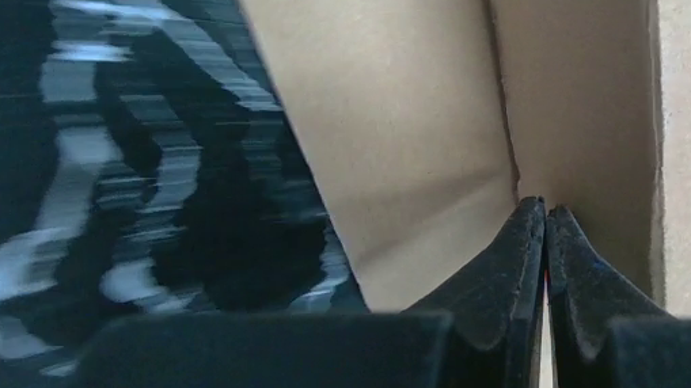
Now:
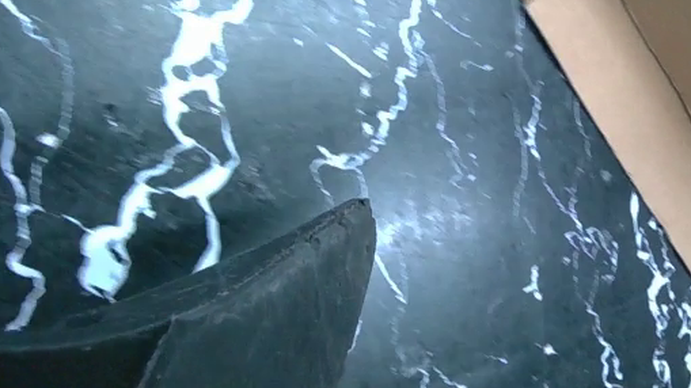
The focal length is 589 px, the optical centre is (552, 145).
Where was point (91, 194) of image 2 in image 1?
out of view
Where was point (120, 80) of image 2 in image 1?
out of view
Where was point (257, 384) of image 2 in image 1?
on the gripper
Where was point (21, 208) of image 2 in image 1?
out of view
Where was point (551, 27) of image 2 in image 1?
out of view
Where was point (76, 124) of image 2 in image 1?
out of view
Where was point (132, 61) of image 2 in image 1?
out of view
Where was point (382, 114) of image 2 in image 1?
out of view
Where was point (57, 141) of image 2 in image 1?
out of view
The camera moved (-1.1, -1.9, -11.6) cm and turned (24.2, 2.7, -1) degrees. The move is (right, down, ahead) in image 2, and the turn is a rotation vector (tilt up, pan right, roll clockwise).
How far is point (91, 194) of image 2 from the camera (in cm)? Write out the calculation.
Same point in image 1: out of view, so can't triangulate
Depth ~ 17.1 cm
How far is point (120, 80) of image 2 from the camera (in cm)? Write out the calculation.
Same point in image 1: out of view, so can't triangulate
Depth ~ 17.3 cm
